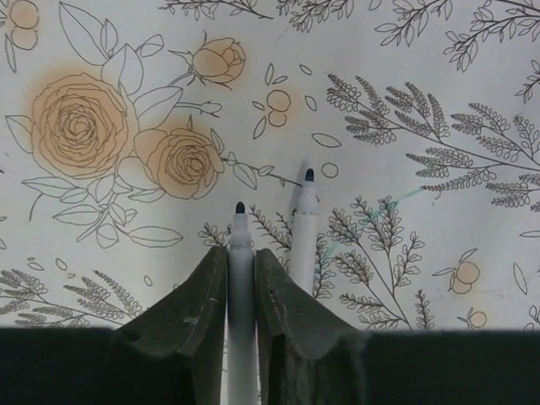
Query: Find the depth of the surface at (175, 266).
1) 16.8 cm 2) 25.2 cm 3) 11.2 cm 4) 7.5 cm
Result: 1
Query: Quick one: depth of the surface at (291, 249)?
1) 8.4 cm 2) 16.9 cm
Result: 2
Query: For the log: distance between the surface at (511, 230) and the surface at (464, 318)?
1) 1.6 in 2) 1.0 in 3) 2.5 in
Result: 1
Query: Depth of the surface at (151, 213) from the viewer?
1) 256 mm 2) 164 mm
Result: 2
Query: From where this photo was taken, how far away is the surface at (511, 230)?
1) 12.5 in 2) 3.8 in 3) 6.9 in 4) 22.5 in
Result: 3
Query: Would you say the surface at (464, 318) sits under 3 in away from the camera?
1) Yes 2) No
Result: 2
